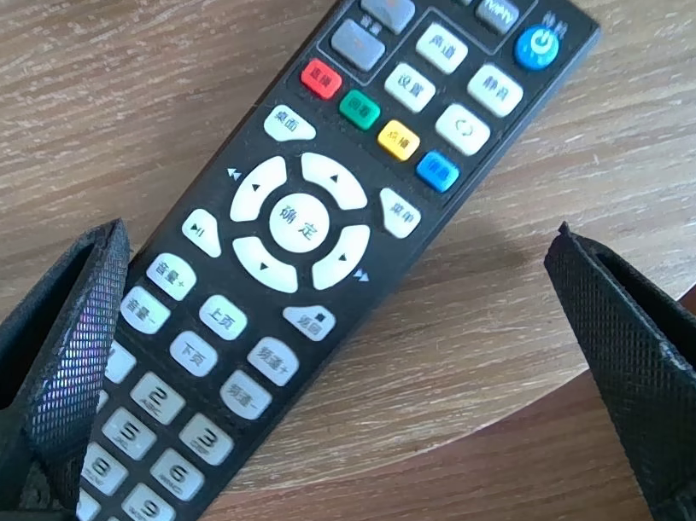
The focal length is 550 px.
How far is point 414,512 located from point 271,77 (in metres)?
0.206

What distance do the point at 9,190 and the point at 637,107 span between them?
0.164 meters

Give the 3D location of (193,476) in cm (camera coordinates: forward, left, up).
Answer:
(11.6, 3.3, -4.7)

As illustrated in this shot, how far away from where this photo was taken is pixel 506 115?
0.119 meters

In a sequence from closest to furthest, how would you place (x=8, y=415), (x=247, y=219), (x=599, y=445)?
(x=8, y=415) < (x=247, y=219) < (x=599, y=445)

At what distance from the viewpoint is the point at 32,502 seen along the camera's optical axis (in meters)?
0.066

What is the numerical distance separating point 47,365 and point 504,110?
0.323 feet

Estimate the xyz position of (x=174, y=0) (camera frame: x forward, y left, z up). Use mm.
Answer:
(138, 45, 67)

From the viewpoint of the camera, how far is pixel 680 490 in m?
0.080

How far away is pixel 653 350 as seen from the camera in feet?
0.280

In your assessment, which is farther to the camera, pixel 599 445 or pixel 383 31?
pixel 599 445

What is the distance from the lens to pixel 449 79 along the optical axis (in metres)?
0.118

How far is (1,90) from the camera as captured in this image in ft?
0.463

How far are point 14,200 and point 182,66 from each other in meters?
0.060

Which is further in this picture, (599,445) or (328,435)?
(599,445)

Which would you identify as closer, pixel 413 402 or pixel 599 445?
pixel 413 402

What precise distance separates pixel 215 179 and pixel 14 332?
4.9 centimetres

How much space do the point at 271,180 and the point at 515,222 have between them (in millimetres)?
65

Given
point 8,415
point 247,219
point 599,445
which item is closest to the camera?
point 8,415

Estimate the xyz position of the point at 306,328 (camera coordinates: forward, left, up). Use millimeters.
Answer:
(120, 9, -15)

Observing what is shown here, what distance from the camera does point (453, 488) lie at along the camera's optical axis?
255 mm

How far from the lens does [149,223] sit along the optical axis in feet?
0.473

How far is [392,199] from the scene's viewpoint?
11.9cm
